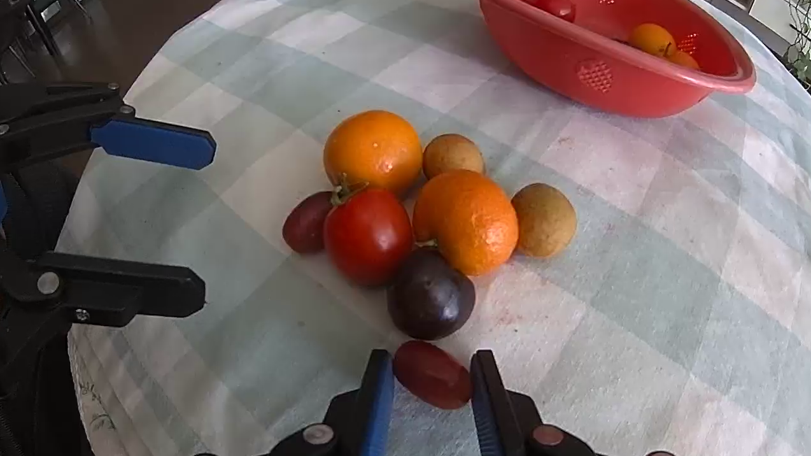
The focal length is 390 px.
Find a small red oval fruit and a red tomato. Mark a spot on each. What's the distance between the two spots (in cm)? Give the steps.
Small red oval fruit: pixel (423, 368), depth ≈ 11.5 cm
Red tomato: pixel (370, 239), depth ≈ 12.4 cm
Difference across the image ≈ 4.3 cm
Depth difference = 12.4 - 11.5 = 0.9 cm
Total distance = √(difference across the image² + depth difference²) = √(4.3² + 0.9²) = 4.4 cm
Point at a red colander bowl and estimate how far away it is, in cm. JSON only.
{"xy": [585, 60], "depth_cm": 15.1}
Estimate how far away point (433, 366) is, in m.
0.115
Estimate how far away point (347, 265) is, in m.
0.129
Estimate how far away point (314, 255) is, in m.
0.151
